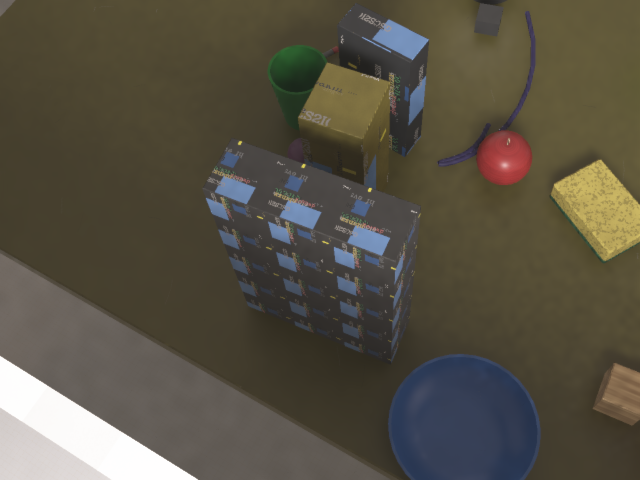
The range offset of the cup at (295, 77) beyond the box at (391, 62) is 154 millimetres.
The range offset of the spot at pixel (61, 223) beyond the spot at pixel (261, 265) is 202 millimetres.
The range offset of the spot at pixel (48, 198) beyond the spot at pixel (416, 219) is 338 millimetres.
